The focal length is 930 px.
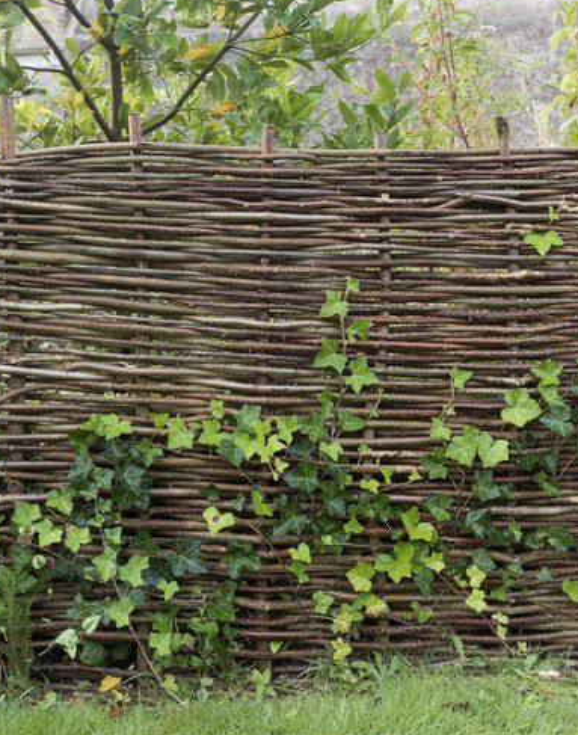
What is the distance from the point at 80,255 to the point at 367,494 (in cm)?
114

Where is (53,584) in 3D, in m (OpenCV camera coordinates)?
(-0.73, 0.68, 2.90)

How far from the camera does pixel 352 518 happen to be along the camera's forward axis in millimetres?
2868

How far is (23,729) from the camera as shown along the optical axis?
2.47 meters

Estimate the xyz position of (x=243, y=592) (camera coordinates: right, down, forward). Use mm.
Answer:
(-143, 707, 2947)

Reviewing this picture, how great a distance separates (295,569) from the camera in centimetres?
286

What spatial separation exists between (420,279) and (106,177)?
1012 millimetres

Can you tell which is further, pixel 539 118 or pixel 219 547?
pixel 539 118

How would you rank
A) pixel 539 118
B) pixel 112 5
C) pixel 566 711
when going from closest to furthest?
pixel 566 711 → pixel 112 5 → pixel 539 118

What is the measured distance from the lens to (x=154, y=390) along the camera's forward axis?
2.81m

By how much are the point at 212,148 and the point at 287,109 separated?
44 cm

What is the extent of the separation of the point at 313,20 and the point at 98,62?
1057 mm

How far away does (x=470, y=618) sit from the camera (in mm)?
2988

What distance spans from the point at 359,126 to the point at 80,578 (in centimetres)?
174

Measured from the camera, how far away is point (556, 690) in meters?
2.82

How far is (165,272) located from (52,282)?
35 centimetres

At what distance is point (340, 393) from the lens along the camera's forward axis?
9.35 ft

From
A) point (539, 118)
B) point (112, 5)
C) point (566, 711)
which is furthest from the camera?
point (539, 118)

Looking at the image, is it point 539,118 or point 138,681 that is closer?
point 138,681

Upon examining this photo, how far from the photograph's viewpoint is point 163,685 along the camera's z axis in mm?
2792

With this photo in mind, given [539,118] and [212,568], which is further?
[539,118]

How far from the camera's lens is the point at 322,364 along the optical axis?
9.22ft

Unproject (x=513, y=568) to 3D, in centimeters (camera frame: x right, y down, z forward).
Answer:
(71, 63, 295)
